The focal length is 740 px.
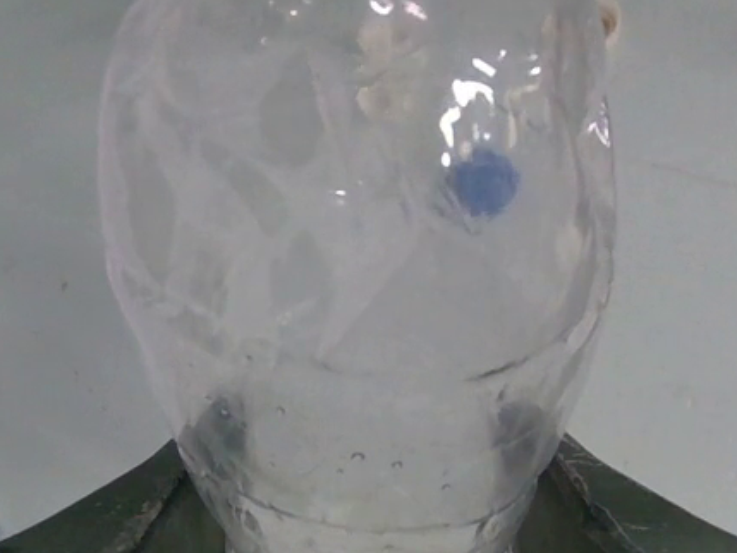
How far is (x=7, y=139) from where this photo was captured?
520 mm

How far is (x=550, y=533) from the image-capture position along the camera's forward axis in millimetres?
106

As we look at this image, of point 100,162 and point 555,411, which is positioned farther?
point 100,162

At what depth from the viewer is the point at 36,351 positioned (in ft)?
1.489

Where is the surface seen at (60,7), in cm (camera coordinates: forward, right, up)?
(53.7, -21.6, 18.8)

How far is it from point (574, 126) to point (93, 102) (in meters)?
0.313

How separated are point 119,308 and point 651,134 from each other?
0.307 meters

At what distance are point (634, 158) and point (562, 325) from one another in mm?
85

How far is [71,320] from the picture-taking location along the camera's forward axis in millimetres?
451

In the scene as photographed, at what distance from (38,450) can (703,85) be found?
0.408 meters

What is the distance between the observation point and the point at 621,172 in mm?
348

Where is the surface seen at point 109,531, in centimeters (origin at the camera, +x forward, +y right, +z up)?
(8.2, -2.9, -2.9)

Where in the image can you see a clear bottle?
(356, 258)

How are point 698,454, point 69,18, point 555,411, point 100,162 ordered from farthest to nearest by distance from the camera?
point 69,18 > point 100,162 > point 555,411 > point 698,454

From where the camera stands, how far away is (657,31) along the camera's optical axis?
361 mm

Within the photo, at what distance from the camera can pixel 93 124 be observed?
49.1cm

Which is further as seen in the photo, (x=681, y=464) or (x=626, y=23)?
(x=626, y=23)

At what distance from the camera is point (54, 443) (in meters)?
0.428
